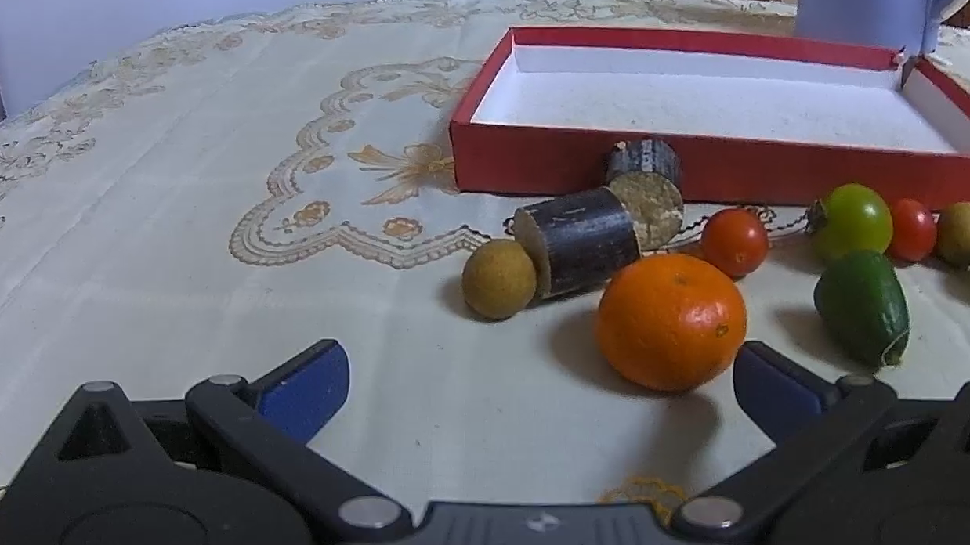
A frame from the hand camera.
1. Mirror the photo across its vertical centre line. From the orange at (671,322), which way is the large green tomato at (854,222) now, right or left?
Left
2. If a printed copy of the photo were rotated by 180 degrees twice, where would the red tray at (747,172) be, left or right?
Right
3. Is the orange at (671,322) lost if only the left half of the frame is kept?
Yes
4. If you spun the picture half a turn, which of the large green tomato at (854,222) or the orange at (671,322) would sit higher in the frame?
The orange
5. If the smaller red tomato at (911,229) is dragged toward the dark cylinder at (580,239), which side of the smaller red tomato at (911,229) trails, right or left?
Right
